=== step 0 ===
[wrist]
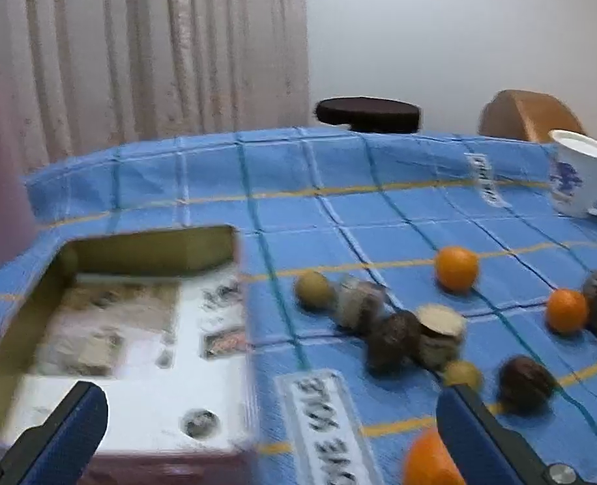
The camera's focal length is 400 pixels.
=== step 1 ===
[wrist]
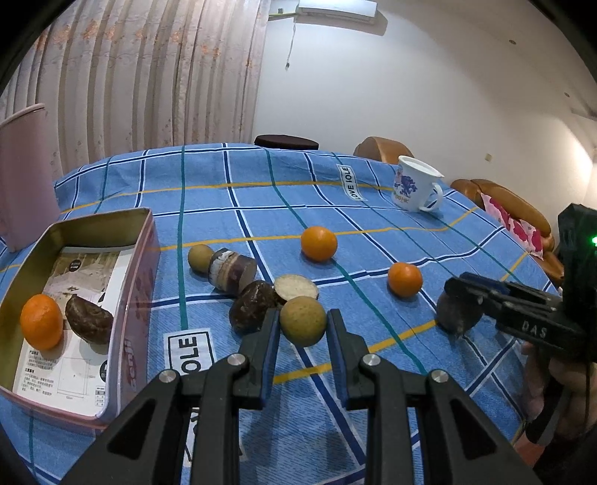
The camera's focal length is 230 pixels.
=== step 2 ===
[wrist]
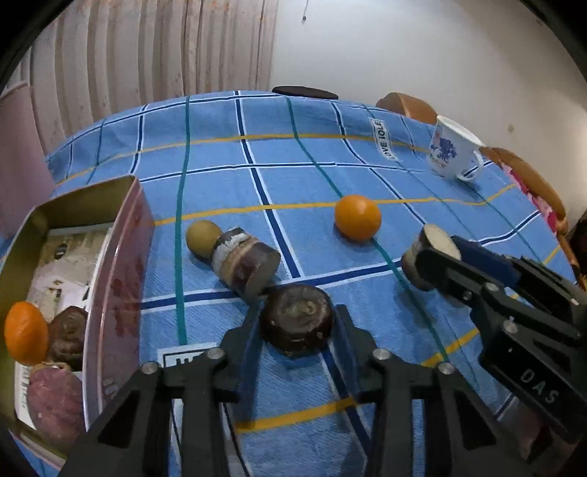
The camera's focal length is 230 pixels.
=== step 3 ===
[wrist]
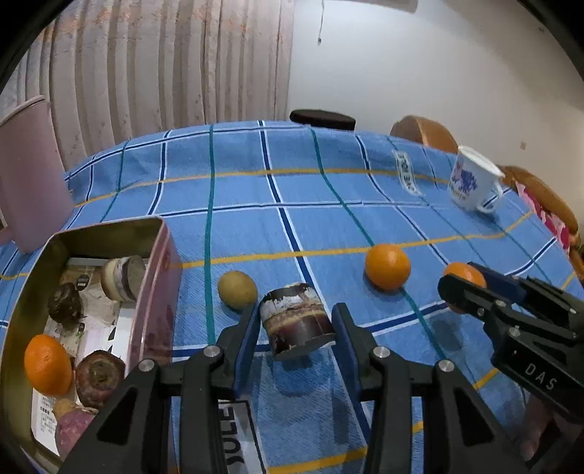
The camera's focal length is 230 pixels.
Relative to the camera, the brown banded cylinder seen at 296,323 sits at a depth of 0.3 feet.
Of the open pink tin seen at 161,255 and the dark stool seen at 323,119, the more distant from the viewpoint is the dark stool.
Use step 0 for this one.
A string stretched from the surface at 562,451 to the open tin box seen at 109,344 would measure 0.9 feet.
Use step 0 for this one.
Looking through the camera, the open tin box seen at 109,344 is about 0.8 feet away.
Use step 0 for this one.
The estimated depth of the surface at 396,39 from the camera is 7.7 feet.
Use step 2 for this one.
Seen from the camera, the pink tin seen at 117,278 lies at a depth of 0.3 feet.
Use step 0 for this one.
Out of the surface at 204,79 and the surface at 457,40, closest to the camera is the surface at 204,79.
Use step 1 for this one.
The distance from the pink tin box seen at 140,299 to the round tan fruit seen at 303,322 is 0.4 feet.
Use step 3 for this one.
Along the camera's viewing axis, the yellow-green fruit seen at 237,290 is 0.5 feet out.
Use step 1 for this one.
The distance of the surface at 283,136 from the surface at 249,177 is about 6.9 feet.
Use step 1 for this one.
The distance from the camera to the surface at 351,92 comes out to 6.5 feet.
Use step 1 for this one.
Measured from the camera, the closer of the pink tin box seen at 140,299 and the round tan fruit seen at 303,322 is the round tan fruit.
